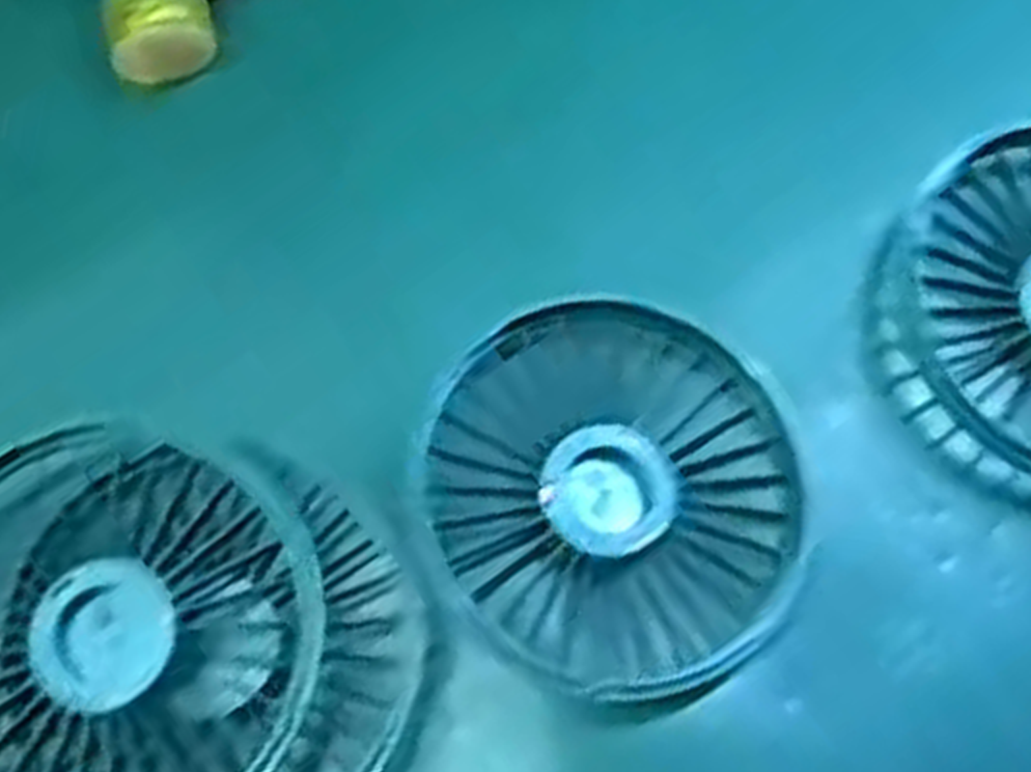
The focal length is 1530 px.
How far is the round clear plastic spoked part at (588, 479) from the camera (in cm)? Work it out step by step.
Opposite edges: (605, 298), (605, 709)
True size ≈ 9.2 cm
Size in the image = 709 − 298 = 411 px
Distance from the camera = focal length × true size ÷ size in the image = 1530 × 9.2 ÷ 411 = 34.2 cm
